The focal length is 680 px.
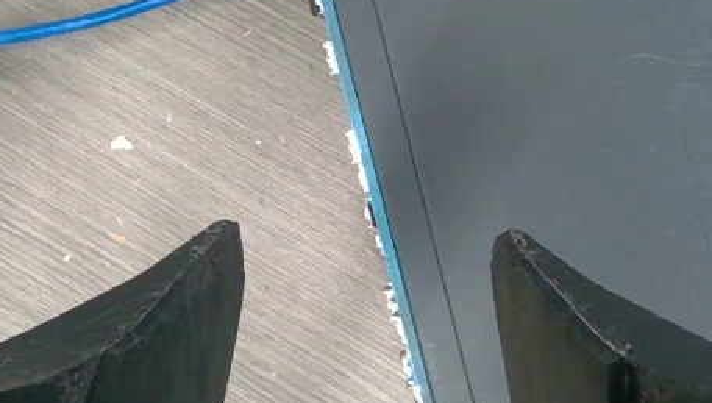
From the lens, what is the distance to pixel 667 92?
25.1cm

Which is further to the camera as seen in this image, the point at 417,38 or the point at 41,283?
the point at 41,283

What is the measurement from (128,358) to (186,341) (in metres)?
0.025

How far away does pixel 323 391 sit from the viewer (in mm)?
329

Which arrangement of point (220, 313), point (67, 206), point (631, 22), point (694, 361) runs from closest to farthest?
point (694, 361)
point (220, 313)
point (631, 22)
point (67, 206)

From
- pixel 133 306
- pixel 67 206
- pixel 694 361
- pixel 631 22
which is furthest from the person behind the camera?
pixel 67 206

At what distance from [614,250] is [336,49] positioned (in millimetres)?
135

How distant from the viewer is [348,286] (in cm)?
32.2

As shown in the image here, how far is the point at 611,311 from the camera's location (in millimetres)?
94

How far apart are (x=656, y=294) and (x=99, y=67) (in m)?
0.268

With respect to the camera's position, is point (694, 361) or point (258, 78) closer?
point (694, 361)

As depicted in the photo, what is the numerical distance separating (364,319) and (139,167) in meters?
0.130

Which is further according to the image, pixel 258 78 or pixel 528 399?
pixel 258 78

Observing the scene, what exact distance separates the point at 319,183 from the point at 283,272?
4.6 centimetres

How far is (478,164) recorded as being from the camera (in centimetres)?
26.4

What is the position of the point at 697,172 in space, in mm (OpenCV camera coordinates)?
(131, -11, 253)

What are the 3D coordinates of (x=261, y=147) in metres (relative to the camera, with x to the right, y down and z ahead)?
(-0.044, -0.026, 0.320)

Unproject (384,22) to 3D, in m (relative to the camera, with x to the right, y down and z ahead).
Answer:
(0.012, -0.071, 0.263)

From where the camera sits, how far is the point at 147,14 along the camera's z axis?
0.319 metres

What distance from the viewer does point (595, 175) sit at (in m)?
0.259

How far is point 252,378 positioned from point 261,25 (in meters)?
0.168

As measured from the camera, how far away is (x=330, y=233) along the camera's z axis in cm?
32.0

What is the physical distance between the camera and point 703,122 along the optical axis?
25.1 centimetres
